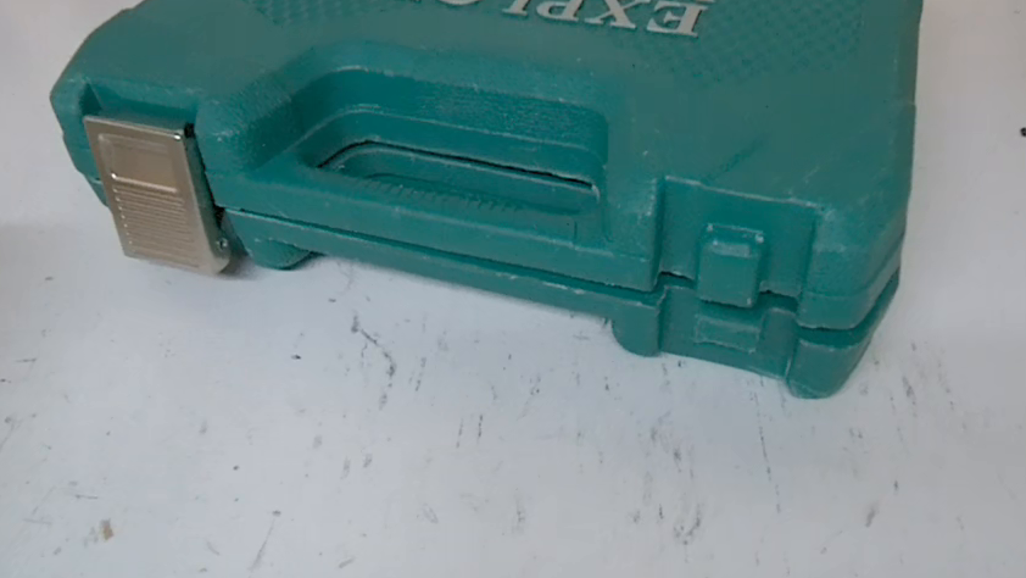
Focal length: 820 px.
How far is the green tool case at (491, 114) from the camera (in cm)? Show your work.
Real size ≈ 23.0 cm
Opposite edges: (65, 70), (911, 159)
Size in the image = √((911 − 65)² + (159 − 70)²) = 851 px
Distance = focal length × real size ÷ size in the image = 820 × 23.0 ÷ 851 = 22.2 cm
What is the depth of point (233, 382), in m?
0.232
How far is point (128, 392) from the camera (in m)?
0.229
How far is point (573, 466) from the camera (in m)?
0.214
